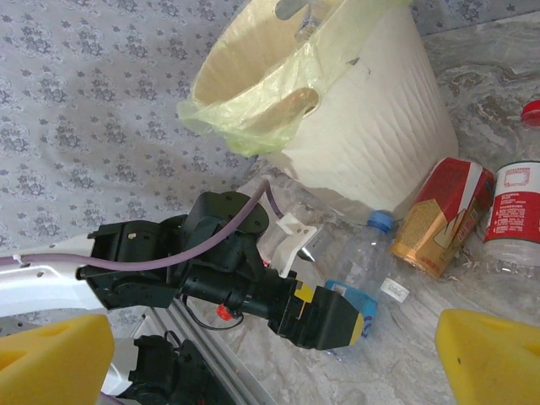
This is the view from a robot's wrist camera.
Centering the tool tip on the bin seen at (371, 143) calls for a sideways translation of 0.111 metres right.
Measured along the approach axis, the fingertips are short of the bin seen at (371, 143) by 0.285 metres.
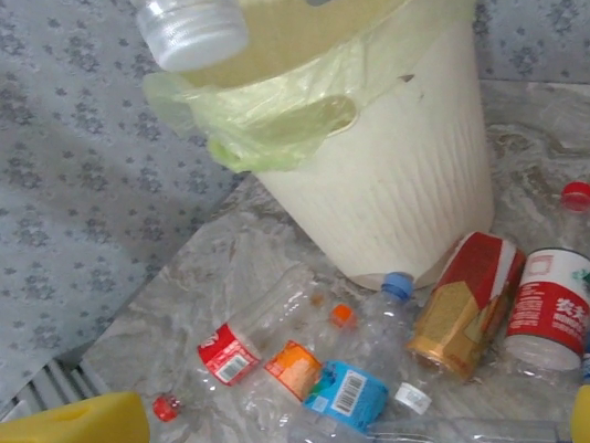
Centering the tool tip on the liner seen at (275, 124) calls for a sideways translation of 0.055 metres left.
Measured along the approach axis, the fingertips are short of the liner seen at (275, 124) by 0.235 metres.
